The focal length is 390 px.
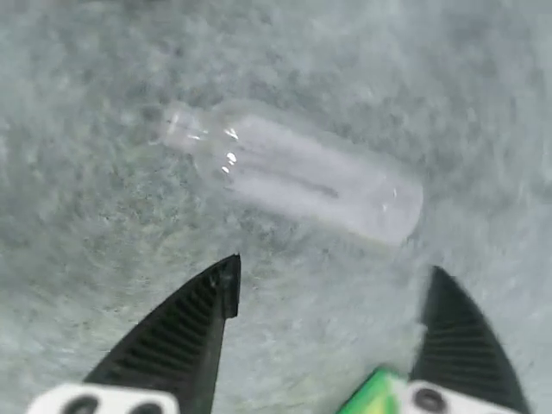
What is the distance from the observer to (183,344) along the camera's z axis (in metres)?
0.092

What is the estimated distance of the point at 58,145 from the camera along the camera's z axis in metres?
0.169

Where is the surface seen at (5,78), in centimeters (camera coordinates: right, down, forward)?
(-11.2, -5.2, 15.6)

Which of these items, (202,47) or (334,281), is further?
(334,281)

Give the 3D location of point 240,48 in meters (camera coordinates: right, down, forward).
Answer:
(-0.019, -0.068, 0.168)

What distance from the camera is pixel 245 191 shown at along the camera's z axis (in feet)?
0.634

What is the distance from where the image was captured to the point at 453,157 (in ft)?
0.683

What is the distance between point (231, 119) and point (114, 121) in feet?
0.165

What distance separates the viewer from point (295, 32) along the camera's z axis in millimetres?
170

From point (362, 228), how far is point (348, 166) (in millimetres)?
38

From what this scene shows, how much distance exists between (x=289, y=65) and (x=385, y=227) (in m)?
0.102

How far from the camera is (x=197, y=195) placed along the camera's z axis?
0.190 metres

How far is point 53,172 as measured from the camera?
17.3cm

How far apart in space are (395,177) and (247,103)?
0.087m

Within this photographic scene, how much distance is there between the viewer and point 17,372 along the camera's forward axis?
0.210 meters

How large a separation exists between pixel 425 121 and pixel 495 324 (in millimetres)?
156

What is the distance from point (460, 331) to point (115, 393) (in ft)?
0.255

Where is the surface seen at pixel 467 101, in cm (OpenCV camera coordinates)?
(9.3, -5.4, 19.8)

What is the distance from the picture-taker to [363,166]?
0.658 feet

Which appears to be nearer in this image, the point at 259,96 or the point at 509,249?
the point at 259,96
